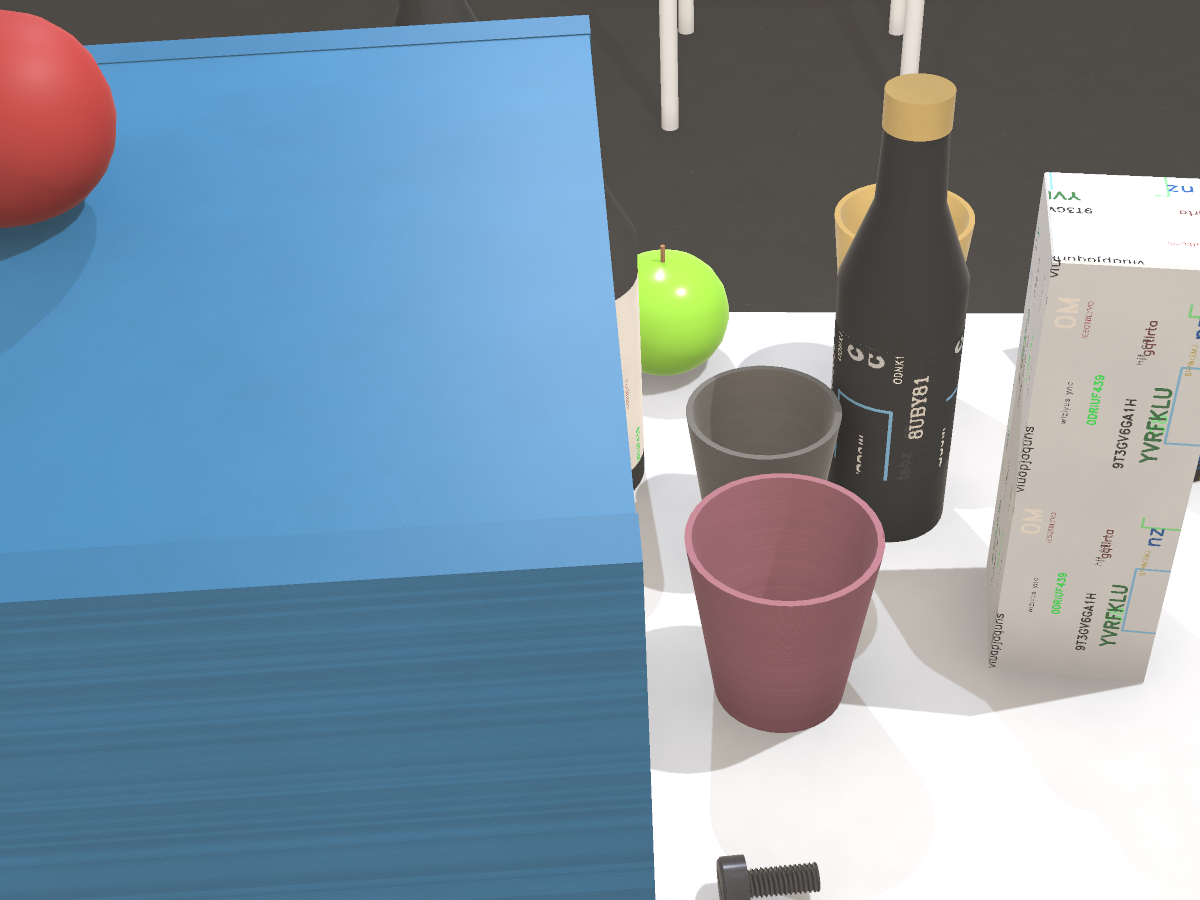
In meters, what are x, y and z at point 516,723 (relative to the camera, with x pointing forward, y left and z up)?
(0.353, 0.019, -0.061)

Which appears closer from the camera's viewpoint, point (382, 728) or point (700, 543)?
point (382, 728)

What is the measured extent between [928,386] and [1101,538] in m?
0.11

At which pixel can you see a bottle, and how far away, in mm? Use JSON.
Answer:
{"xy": [902, 319], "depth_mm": 704}

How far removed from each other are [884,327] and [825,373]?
0.631ft

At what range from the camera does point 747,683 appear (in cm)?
67.2

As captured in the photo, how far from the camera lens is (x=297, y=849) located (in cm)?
37.7

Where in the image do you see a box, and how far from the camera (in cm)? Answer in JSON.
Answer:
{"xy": [1098, 428], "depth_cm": 62.4}

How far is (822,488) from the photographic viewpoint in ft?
2.25

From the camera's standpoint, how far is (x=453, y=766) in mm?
361

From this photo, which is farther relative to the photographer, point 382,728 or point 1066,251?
point 1066,251

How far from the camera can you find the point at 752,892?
24.11 inches

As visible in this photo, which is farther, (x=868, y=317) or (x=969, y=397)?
(x=969, y=397)

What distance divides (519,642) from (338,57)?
267 millimetres

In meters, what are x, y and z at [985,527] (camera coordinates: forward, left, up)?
(0.792, -0.194, -0.039)

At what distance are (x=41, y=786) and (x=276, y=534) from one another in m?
0.09

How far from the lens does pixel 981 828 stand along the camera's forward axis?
64.7 centimetres

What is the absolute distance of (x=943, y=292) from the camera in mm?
701

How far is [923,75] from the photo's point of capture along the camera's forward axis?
67.6cm
